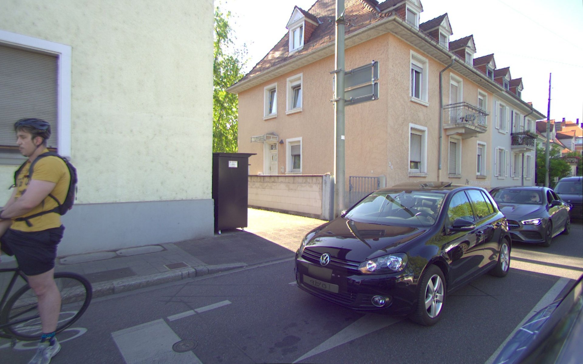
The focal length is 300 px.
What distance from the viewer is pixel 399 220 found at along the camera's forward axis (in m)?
5.27

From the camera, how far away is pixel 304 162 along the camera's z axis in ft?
52.0

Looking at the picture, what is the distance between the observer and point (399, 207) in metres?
5.27

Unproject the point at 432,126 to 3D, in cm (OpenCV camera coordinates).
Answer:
(696, -243, 1447)

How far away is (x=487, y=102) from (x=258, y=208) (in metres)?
16.9

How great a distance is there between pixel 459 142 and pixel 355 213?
1529 cm

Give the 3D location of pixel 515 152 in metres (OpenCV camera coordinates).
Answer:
(17.77, -1.97, 23.52)

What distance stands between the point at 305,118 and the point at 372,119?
161 inches

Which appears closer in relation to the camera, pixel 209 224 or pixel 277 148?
pixel 209 224

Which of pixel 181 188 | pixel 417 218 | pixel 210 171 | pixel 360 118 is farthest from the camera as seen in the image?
pixel 360 118

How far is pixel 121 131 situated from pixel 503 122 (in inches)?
1001

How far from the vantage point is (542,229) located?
6955 mm

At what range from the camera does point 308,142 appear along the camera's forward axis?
15617mm

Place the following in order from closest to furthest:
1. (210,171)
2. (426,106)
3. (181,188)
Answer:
(181,188) < (210,171) < (426,106)

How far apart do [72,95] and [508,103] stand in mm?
26607

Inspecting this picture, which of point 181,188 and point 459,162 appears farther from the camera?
point 459,162

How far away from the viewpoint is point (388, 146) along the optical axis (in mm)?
12134

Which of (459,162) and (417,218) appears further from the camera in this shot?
(459,162)

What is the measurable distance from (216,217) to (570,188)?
601 inches

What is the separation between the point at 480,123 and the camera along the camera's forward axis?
18.6 metres

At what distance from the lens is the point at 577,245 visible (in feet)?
23.2

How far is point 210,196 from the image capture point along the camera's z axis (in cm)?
719

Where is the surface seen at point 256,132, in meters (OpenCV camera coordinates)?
(-1.97, -2.86, 19.25)
